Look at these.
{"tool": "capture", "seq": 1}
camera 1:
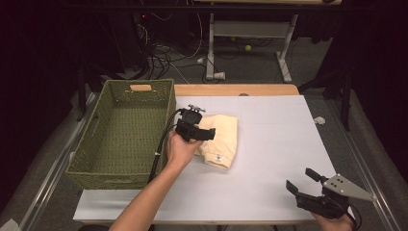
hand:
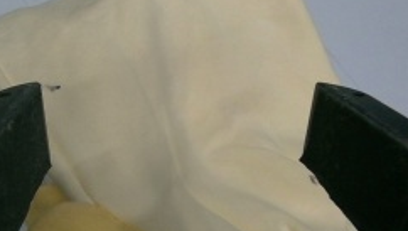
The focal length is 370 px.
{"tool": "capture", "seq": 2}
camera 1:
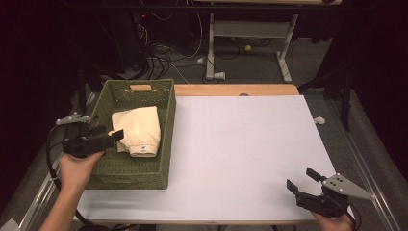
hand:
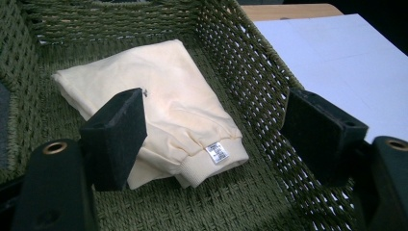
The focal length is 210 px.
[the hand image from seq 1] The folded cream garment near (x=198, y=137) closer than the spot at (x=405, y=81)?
yep

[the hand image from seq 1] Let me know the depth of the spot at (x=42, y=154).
~9.2 cm

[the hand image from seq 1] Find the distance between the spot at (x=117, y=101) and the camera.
~13.1 cm

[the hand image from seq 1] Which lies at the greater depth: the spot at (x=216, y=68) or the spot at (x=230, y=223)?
the spot at (x=216, y=68)

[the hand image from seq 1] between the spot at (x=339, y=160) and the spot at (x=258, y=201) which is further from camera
the spot at (x=258, y=201)

